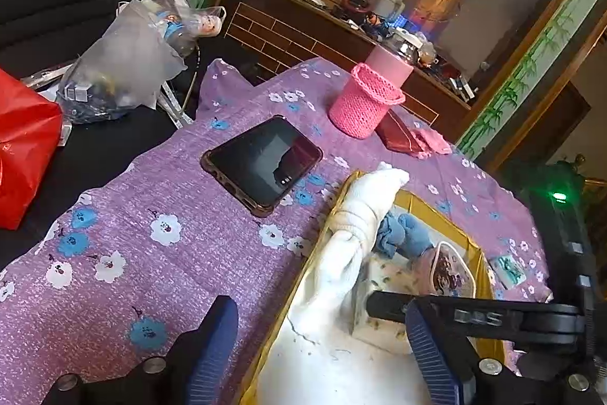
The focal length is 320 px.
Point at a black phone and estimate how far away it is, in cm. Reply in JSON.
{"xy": [261, 163], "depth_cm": 30.5}
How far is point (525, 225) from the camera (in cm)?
73.9
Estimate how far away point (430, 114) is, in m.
1.268
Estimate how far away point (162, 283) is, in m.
0.178
